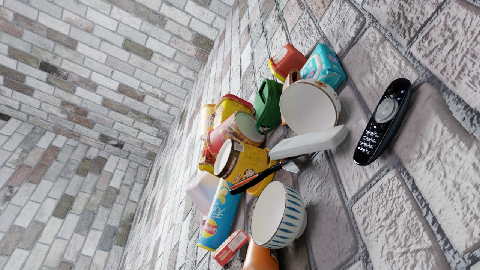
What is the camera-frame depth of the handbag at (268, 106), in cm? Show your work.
Edge pixels: (268, 79), (265, 134)
True size across the view ≈ 14.6 cm
Size in pixels = sqrt((268 - 265)^2 + (134 - 79)^2) = 55 px
Focal length ≈ 340 px
Depth = focal length * true size / size in pixels = 340 * 14.6 / 55 = 90.3 cm
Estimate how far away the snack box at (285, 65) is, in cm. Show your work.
Edge pixels: (273, 75), (300, 52)
True size across the view ≈ 8.9 cm
Size in pixels = sqrt((300 - 273)^2 + (75 - 52)^2) = 35 px
Depth = focal length * true size / size in pixels = 340 * 8.9 / 35 = 86.5 cm
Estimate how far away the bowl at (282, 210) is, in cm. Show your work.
Edge pixels: (277, 180), (277, 248)
True size across the view ≈ 11.9 cm
Size in pixels = 248 - 180 = 68 px
Depth = focal length * true size / size in pixels = 340 * 11.9 / 68 = 59.5 cm
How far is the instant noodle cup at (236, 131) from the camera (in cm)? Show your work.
Edge pixels: (208, 148), (265, 135)
True size across the view ≈ 15.7 cm
Size in pixels = sqrt((265 - 208)^2 + (148 - 135)^2) = 58 px
Depth = focal length * true size / size in pixels = 340 * 15.7 / 58 = 92.0 cm
